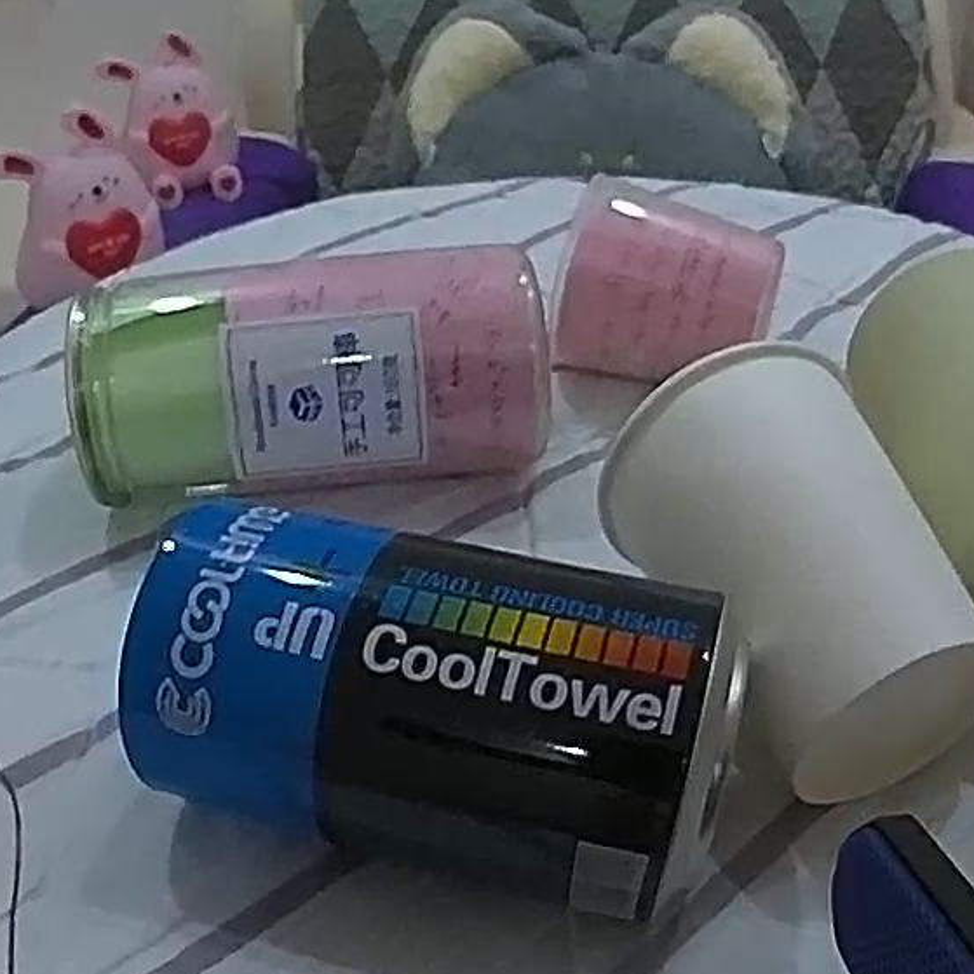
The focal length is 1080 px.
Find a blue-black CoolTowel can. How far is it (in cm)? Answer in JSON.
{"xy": [509, 718], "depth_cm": 17.6}
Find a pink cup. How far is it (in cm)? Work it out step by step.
Position in the image: (664, 284)
Edges: (566, 269), (770, 317)
Size in the image = √((770 - 566)² + (317 - 269)²) = 210 px
True size ≈ 6.6 cm
Distance from the camera = focal length × true size / size in the image = 1080 × 6.6 / 210 = 33.9 cm
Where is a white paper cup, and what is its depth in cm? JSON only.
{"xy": [741, 481], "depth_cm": 22.0}
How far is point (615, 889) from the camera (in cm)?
17.5
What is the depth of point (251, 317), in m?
0.29
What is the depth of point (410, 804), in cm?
18.3
